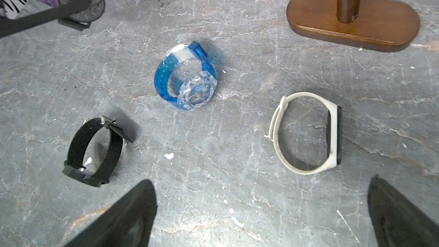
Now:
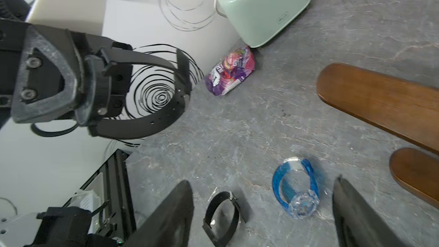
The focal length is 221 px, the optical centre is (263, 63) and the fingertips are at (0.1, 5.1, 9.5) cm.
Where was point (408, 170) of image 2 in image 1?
[306, 12]
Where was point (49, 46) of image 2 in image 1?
out of view
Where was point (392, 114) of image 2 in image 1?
out of view
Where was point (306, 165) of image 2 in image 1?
[196, 48]
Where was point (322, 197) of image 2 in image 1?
[221, 77]
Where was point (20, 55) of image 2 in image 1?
out of view
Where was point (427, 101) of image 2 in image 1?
out of view
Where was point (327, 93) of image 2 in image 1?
out of view
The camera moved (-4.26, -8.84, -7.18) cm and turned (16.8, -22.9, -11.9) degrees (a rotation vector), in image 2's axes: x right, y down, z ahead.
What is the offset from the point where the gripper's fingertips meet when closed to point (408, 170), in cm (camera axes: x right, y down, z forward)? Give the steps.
Same point in image 1: (306, 12)
Lens distortion: small, but non-square pixels can throw off triangulation
Depth by eye ≈ 27.4 cm
Right of the camera ≈ 18.2 cm
Down from the camera ≈ 12.4 cm
From the fingertips = (right, down, depth) − fingertips = (18.2, 12.4, 27.4) − (0.1, 5.1, 9.5) = (18.1, 7.3, 17.9) cm
Would the fingertips close on that exact spot? no
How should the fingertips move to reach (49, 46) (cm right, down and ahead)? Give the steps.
Same point in image 1: out of view, so can't triangulate
Depth by eye ≈ 14.6 cm
Right of the camera = (x − centre x) × depth ÷ focal length = (49 − 263) × 14.6 ÷ 221 = -14.1 cm
Down from the camera = (y − centre y) × depth ÷ focal length = (46 − 63) × 14.6 ÷ 221 = -1.1 cm
From the fingertips = (right, down, depth) − fingertips = (-14.1, -1.1, 14.6) − (0.1, 5.1, 9.5) = (-14.2, -6.2, 5.1) cm
Would the fingertips close on that exact spot? no
